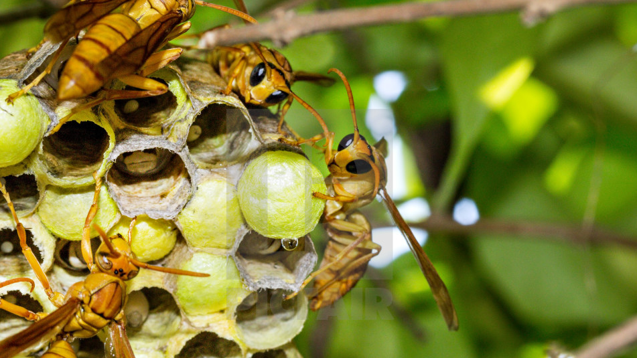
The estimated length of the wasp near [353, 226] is 26mm.
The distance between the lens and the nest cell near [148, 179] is 83mm.
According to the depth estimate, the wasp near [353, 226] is 93mm from the camera.
